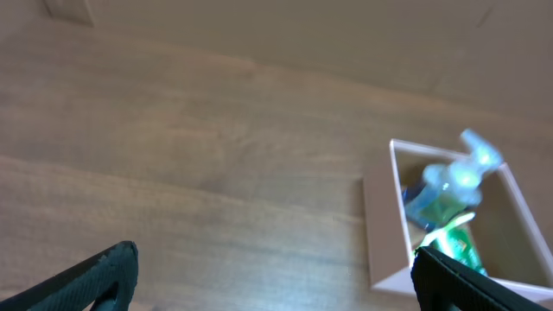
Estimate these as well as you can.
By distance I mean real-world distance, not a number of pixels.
Going straight from the spot at (377, 140) to the spot at (473, 103) covers 13.3in.
The direct distance between the spot at (354, 196) and the spot at (185, 180) works out to 10.9in.
Relative to the camera, the spot at (479, 86) sits at a depth of 25.9in.
Seen from the camera, the spot at (354, 196) lies at a depth of 18.5in.
Between the spot at (473, 103) and the spot at (185, 180), the object deeper in the scene is the spot at (473, 103).
Relative to the camera, the spot at (377, 140) sits at a depth of 22.1in.
The segment joining the spot at (479, 86) and the spot at (499, 290) has a length of 29.8in.
